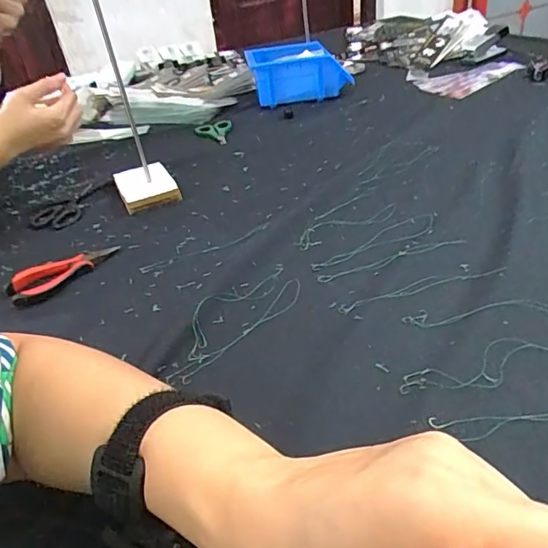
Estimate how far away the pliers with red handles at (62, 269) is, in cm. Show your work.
Opposite edges: (9, 282), (119, 250)
True size across the line of sight ≈ 12.1 cm
Apparent size = √((119 − 9)² + (282 − 250)²) = 115 px
Focal length ≈ 490 px
Distance from the camera = focal length × true size ÷ apparent size = 490 × 12.1 ÷ 115 = 51.6 cm
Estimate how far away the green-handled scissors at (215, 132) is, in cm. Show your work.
Opposite edges: (194, 129), (232, 129)
True size across the line of sight ≈ 6.2 cm
Apparent size = 232 − 194 = 38 px
Distance from the camera = focal length × true size ÷ apparent size = 490 × 6.2 ÷ 38 = 79.9 cm
